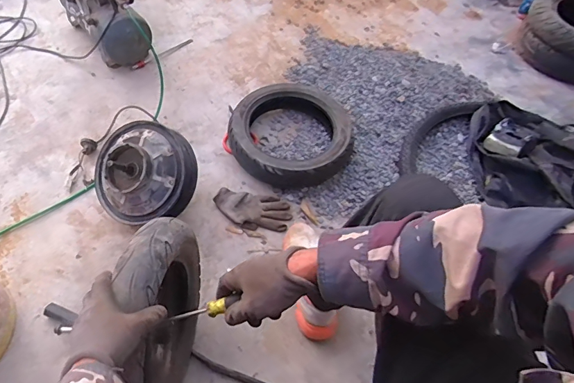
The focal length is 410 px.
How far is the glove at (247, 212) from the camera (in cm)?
111.8
